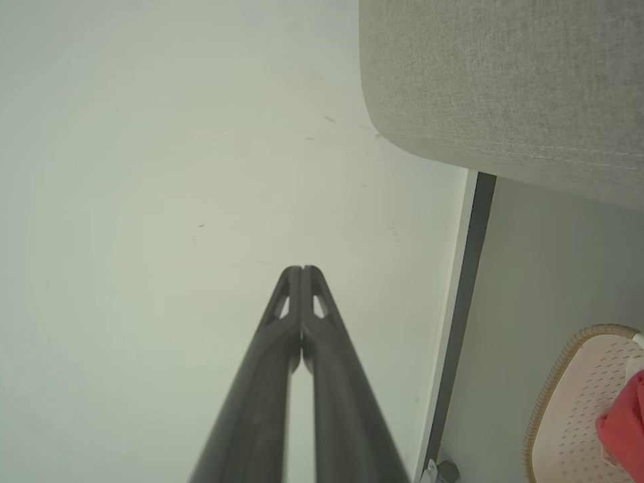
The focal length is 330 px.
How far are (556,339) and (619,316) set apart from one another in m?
0.122

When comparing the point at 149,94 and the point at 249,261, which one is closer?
the point at 149,94

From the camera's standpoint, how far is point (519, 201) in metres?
0.606

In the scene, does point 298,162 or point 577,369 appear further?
point 298,162

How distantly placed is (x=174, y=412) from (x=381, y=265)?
0.625 metres

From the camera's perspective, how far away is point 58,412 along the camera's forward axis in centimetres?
73.4

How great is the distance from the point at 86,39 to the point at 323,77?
0.361 m

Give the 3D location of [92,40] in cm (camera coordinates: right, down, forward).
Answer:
(-34.3, -30.1, 49.5)

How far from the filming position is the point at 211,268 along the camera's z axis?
0.660 meters

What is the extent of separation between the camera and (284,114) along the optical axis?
57.1 cm

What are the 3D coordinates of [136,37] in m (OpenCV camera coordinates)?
(-0.278, -0.306, 0.503)

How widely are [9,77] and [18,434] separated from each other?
824 mm

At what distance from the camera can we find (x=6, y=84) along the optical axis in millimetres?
494

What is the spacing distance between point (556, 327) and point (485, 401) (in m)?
0.296

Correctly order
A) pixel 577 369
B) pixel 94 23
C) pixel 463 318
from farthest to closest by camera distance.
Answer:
pixel 463 318
pixel 94 23
pixel 577 369

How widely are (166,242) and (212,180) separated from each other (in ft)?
0.510

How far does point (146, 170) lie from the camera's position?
22.68 inches

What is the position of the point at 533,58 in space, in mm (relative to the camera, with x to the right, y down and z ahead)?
(100, -87, 161)

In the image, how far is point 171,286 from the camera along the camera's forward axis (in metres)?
0.662

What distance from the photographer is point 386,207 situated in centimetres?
65.3

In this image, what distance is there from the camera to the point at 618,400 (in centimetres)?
37.4

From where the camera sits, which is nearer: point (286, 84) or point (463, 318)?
point (286, 84)

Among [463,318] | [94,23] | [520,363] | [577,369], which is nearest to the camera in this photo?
[577,369]
